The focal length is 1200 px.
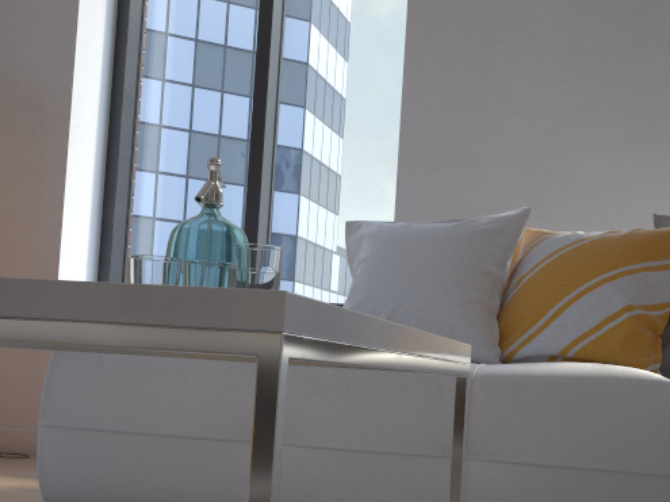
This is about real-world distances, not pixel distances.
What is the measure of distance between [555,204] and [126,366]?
208 centimetres

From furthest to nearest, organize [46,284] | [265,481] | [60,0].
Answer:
1. [60,0]
2. [46,284]
3. [265,481]

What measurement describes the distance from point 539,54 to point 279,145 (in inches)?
47.2

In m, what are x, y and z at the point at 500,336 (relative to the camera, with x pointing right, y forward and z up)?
(0.41, 3.01, -0.21)

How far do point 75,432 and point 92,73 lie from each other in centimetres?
260

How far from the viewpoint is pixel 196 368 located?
250 cm

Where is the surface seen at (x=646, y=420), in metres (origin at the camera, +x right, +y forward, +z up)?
(0.59, 2.26, -0.32)

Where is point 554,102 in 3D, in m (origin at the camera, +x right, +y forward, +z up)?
(0.77, 4.23, 0.52)

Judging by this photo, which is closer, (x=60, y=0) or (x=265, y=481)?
(x=265, y=481)

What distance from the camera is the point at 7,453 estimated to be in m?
4.55

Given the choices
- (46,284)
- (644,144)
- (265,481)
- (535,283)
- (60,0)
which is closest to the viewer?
(265,481)

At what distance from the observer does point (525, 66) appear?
427 cm

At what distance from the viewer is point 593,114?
13.7 feet

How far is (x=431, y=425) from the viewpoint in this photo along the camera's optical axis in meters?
2.36

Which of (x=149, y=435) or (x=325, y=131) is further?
(x=325, y=131)

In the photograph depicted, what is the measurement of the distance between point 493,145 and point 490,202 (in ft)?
0.66

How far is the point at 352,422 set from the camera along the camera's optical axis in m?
2.39

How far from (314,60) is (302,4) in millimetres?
242

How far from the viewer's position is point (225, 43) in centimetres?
506

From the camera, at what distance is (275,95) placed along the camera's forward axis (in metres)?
4.96

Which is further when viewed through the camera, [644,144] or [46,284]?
[644,144]

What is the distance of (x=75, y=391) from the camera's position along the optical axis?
255 cm

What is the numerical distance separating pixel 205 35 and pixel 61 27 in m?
0.63
